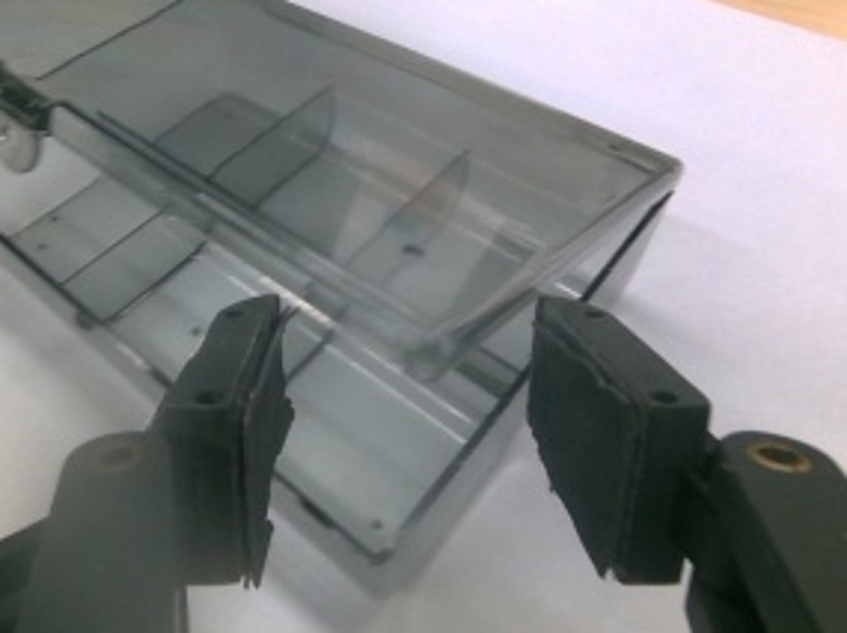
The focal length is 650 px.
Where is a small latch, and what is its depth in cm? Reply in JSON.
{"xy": [13, 108], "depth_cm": 13.8}
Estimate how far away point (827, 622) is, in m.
0.05
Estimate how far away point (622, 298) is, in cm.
19.8
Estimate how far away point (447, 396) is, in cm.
17.9
